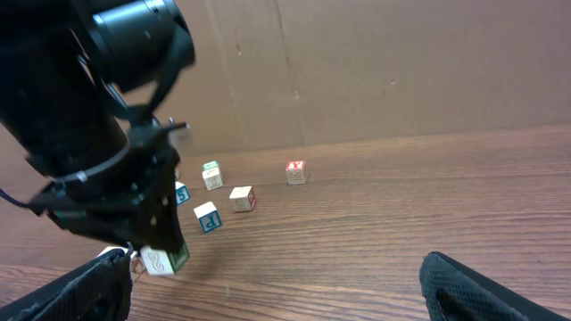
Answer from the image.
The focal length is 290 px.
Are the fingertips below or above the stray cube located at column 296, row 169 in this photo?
The fingertips appear below the stray cube located at column 296, row 169 in the photo.
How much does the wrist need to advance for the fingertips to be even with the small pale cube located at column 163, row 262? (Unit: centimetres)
14.0 cm ahead.
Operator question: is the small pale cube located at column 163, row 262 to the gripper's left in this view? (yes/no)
Yes.
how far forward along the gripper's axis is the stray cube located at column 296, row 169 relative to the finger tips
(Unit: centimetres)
About 36.9 cm, forward only.
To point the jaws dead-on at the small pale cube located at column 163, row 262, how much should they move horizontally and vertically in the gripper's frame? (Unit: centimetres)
You'd move 11.7 cm to the left and 13.7 cm down.
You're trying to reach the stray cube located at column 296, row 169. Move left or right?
The stray cube located at column 296, row 169? right.
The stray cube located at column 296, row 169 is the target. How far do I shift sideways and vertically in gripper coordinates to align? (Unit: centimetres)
To center the stray cube located at column 296, row 169 on the tool axis, the gripper moves 2.0 cm to the right and 14.9 cm down.
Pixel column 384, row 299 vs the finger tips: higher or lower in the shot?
Pixel column 384, row 299 is lower in the shot.
